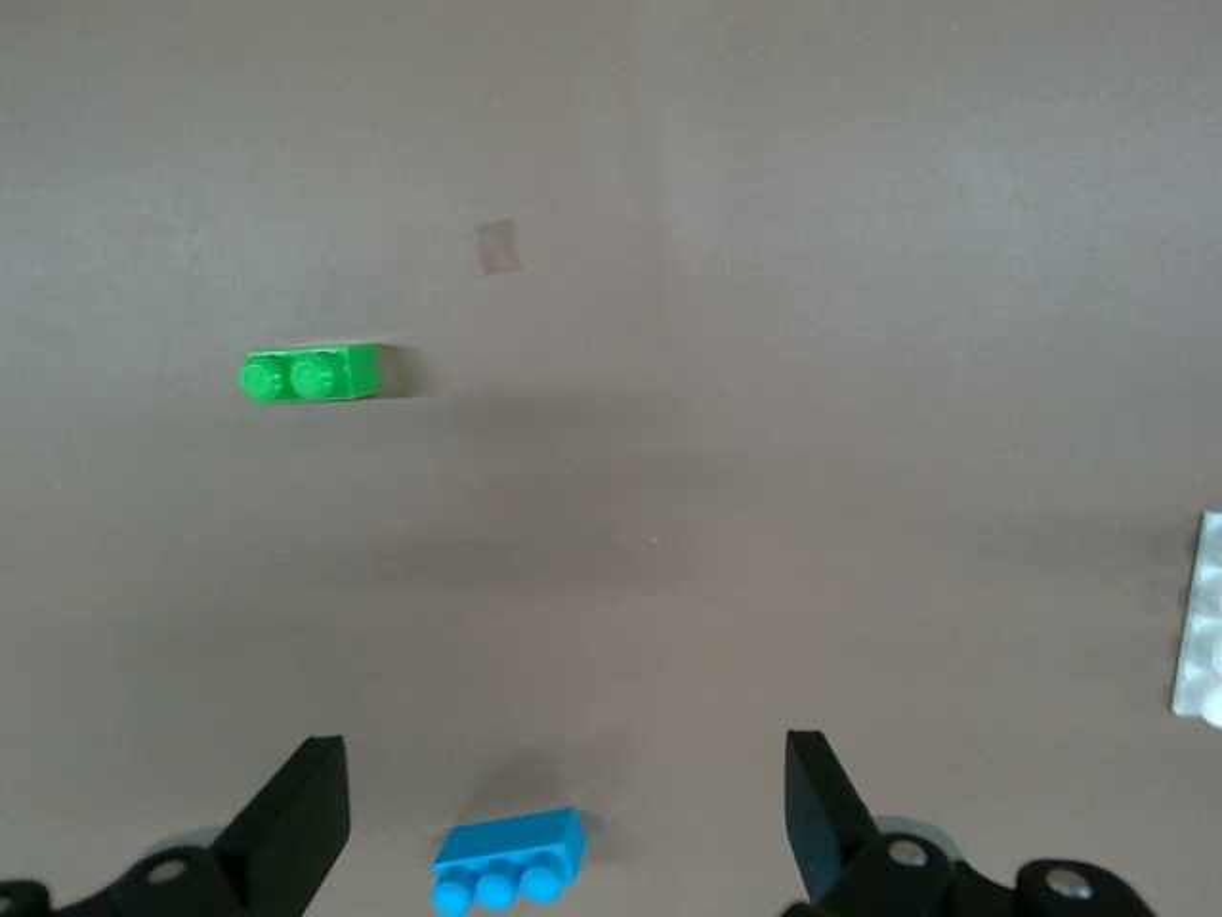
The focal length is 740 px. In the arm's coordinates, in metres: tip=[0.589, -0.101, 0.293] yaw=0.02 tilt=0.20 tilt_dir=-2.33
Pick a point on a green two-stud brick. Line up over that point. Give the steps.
Green two-stud brick: at (310, 375)
Going straight down, the gripper lands at: (667, 457)
Error right in the picture ≈ -0.199 m
Error up in the picture ≈ 0.057 m
Picture right, in the arm's axes = (cos(yaw), sin(yaw)) = (cos(0.02), sin(0.02)) = (1.000, 0.020)
Picture up, in the arm's axes = (-sin(yaw), cos(yaw)) = (-0.020, 1.000)
Move = error right * picture right + error up * picture up = -0.199 * (1.000, 0.020) + 0.057 * (-0.020, 1.000) = (-0.200, 0.053) m
Target = tip + move = (0.589, -0.101) + (-0.200, 0.053) = (0.389, -0.048) m
Length of the move = sqrt((-0.200)^2 + 0.053^2) = 0.207 m
Lined up to begin with (within 0.02 m)? 0.207 >= 0.02, so no
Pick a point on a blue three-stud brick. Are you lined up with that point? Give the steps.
Blue three-stud brick: at (506, 866)
Going straight down, the gripper lands at: (667, 457)
Error right in the picture ≈ -0.104 m
Error up in the picture ≈ -0.268 m
Picture right, in the arm's axes = (cos(yaw), sin(yaw)) = (cos(0.02), sin(0.02)) = (1.000, 0.020)
Picture up, in the arm's axes = (-sin(yaw), cos(yaw)) = (-0.020, 1.000)
Move = error right * picture right + error up * picture up = -0.104 * (1.000, 0.020) + (-0.268) * (-0.020, 1.000) = (-0.099, -0.270) m
Target = tip + move = (0.589, -0.101) + (-0.099, -0.270) = (0.490, -0.371) m
Length of the move = sqrt((-0.099)^2 + (-0.270)^2) = 0.288 m
Lined up (within 0.02 m)? 0.288 >= 0.02, so no
